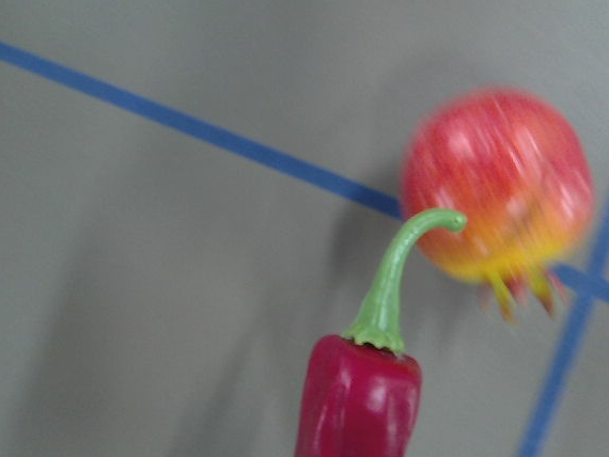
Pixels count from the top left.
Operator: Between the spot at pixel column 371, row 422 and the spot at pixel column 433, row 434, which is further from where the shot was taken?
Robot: the spot at pixel column 433, row 434
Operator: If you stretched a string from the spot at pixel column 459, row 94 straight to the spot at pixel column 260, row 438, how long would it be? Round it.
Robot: 20 centimeters
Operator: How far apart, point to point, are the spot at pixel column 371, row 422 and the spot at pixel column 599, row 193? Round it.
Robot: 19 centimeters
